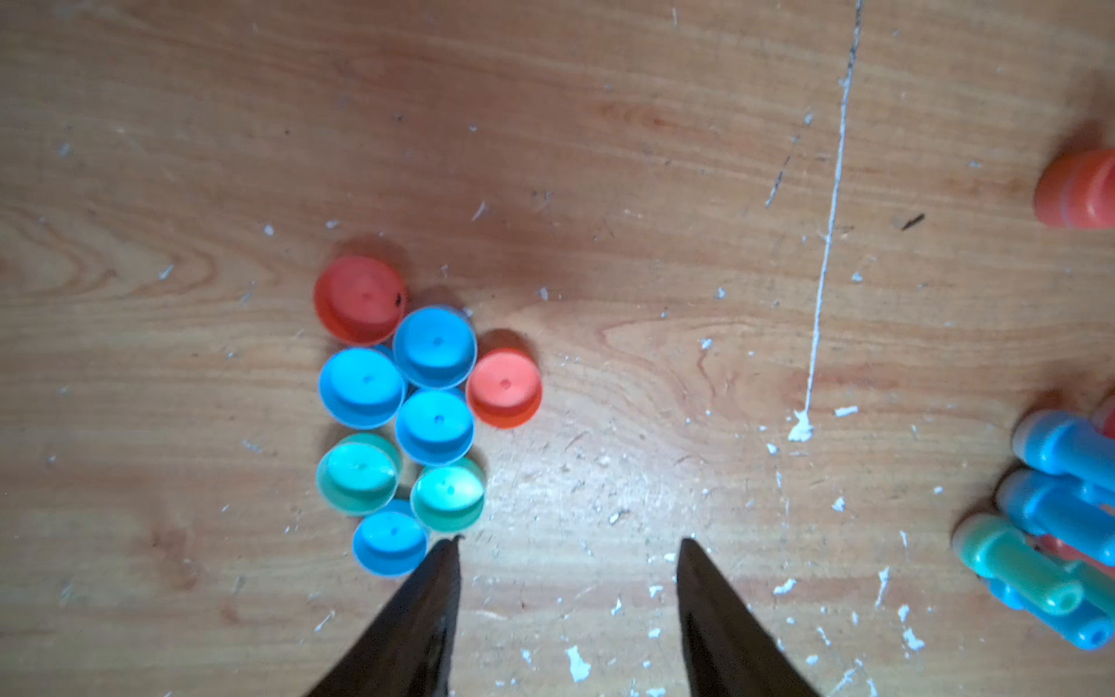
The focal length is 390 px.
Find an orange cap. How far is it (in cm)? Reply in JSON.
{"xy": [358, 288], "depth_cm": 12.6}
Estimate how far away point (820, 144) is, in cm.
13.6
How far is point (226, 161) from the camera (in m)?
0.115
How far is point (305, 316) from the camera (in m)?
0.128
